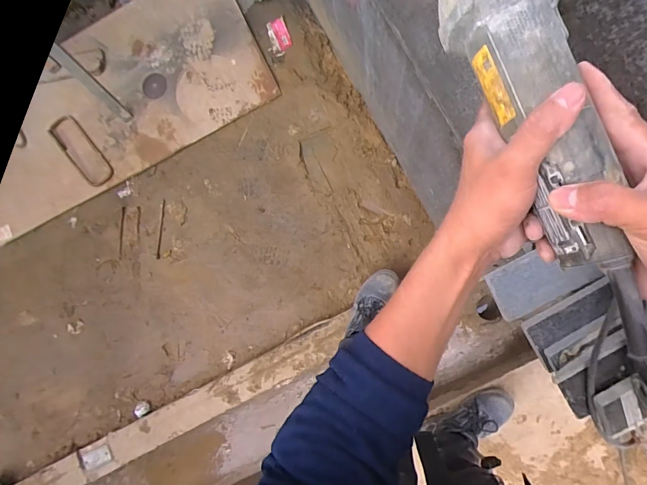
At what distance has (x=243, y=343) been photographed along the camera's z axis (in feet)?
4.39

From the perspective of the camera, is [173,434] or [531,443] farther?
[173,434]

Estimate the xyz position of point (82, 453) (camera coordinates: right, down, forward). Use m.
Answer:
(-0.859, 0.753, 1.329)

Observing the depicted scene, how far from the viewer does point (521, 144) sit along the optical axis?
234 mm

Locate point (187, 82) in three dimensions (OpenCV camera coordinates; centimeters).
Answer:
(-52.1, -61.1, 142.4)

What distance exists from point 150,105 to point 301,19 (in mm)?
659

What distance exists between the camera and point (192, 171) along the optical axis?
1.41 metres

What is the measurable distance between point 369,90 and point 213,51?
68.1 centimetres

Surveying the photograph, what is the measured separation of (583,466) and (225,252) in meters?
1.35

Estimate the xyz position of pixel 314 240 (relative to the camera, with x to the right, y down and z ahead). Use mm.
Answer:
(-32, -9, 1322)

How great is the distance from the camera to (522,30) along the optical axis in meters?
0.24

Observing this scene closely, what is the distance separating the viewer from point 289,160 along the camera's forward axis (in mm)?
1348

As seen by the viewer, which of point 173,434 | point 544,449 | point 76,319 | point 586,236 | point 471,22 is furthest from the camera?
point 76,319

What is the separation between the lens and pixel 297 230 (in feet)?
4.39

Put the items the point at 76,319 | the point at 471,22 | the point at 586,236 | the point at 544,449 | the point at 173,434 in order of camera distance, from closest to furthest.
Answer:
the point at 586,236 < the point at 471,22 < the point at 544,449 < the point at 173,434 < the point at 76,319

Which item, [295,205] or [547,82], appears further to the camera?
[295,205]

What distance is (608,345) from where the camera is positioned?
561 millimetres

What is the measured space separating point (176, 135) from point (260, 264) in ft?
1.96

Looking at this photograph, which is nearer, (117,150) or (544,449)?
(544,449)

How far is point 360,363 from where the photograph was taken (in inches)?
11.02

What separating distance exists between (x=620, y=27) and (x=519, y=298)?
43.1cm

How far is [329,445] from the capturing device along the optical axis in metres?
0.27

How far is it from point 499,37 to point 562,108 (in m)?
0.07
